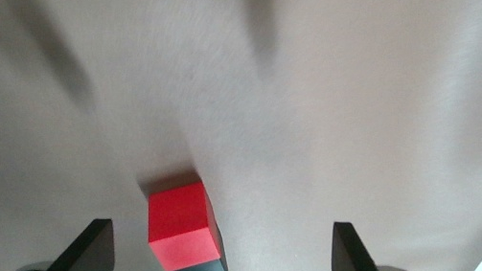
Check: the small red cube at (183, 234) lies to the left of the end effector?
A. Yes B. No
A. Yes
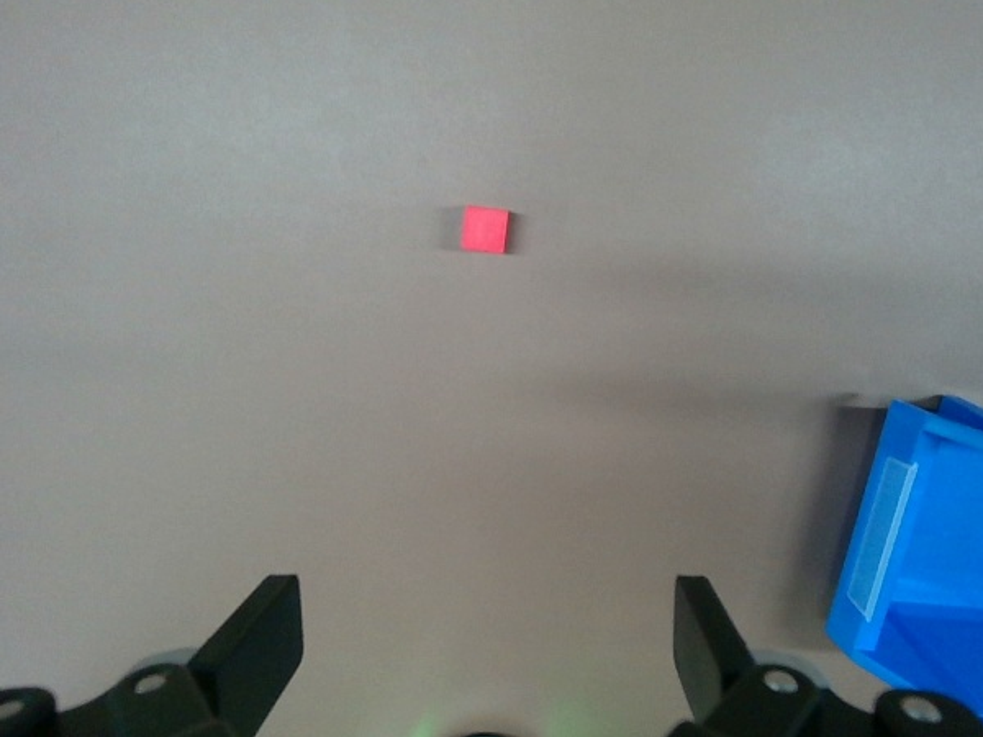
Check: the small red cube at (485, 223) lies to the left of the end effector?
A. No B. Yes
B. Yes
